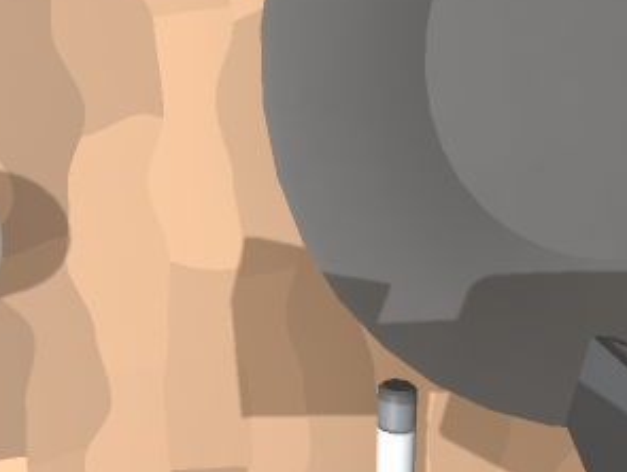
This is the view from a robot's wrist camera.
Query: What's the range from the camera to the spot at column 124, row 385 (cm)? Answer in a sentence.
Result: The spot at column 124, row 385 is at a depth of 19.9 centimeters.
Query: Depth estimate for the plate at column 574, row 54, please. [cm] Answer in a sentence.
Result: The plate at column 574, row 54 lies at roughly 20.2 centimeters from the camera.
Query: The spot at column 453, row 3 is less than 10 centimeters from camera, true?
Result: No.
Query: what is distance of the spot at column 447, row 18 to the camera
[cm] Answer in a sentence.
Result: The depth of the spot at column 447, row 18 is 19.2 centimeters.
Query: Find the distance between the spot at column 168, row 405 and the camera. [cm] Answer in a sentence.
Result: The photo places the spot at column 168, row 405 at a depth of 20.3 centimeters.
Query: Tell me the distance from the viewpoint to the spot at column 596, row 256. [cm] Answer in a sentence.
Result: The distance between the lens and the spot at column 596, row 256 is 21.6 centimeters.
